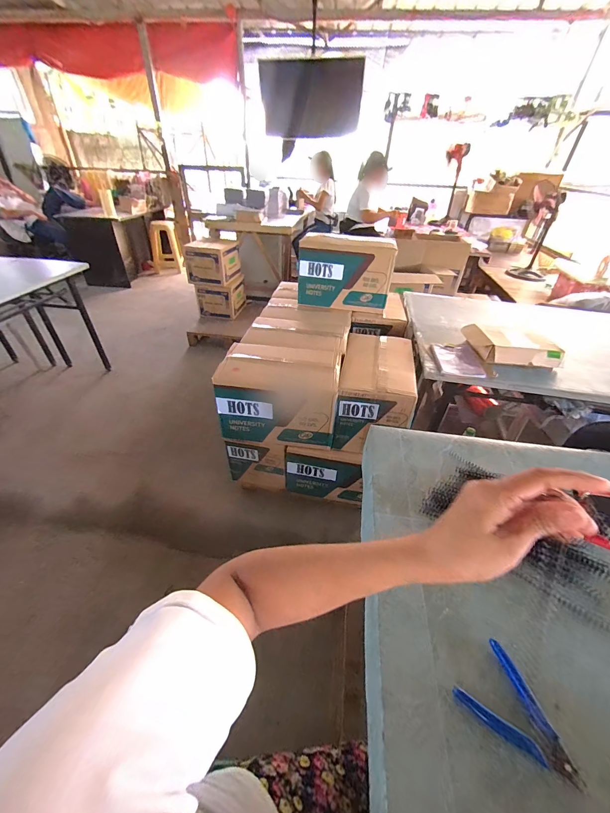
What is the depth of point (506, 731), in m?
0.337
